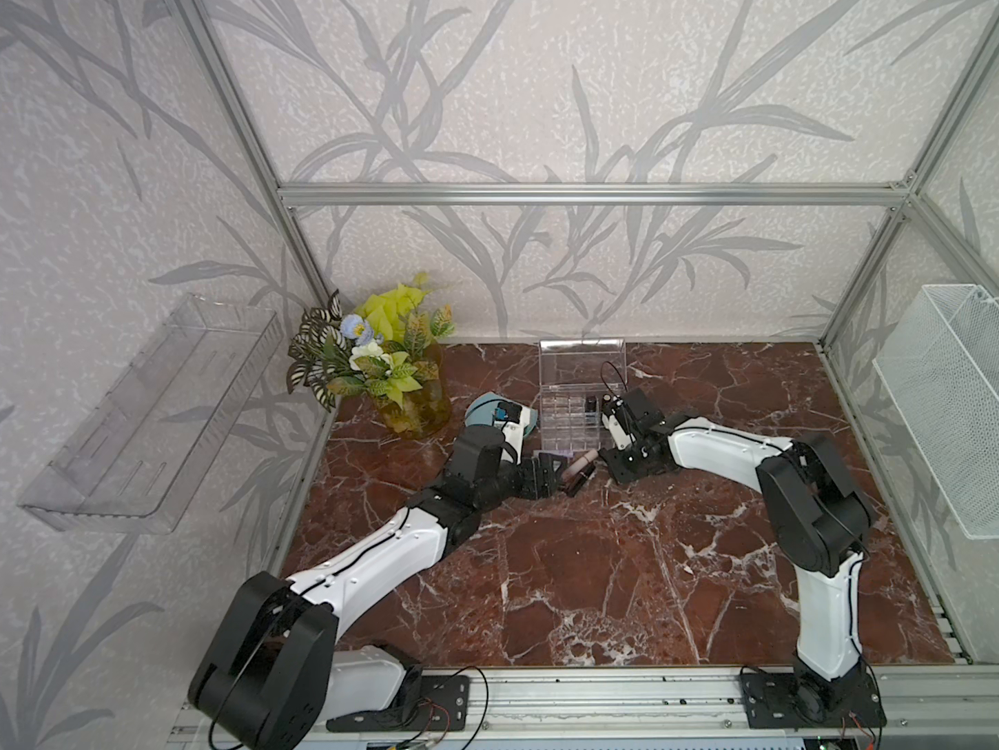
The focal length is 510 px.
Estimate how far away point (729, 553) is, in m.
0.90
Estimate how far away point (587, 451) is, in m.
1.02
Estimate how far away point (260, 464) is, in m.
0.94
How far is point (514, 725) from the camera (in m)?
0.74
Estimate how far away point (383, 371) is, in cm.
88.3
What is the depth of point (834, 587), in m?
0.56
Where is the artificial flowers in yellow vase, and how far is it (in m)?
(384, 348), 0.903 m
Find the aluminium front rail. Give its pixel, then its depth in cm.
(511, 706), 76.0 cm
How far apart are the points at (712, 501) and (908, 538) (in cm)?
37.7
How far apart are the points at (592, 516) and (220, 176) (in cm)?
86.3
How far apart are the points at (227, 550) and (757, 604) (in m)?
0.89
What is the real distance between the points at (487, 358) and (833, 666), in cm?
87.8
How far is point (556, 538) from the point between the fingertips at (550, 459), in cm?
16.4
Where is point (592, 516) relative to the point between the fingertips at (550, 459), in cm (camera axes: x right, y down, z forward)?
7.6, 12.0, 8.8
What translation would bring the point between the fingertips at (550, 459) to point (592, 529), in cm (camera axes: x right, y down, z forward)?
7.4, 13.9, 7.5
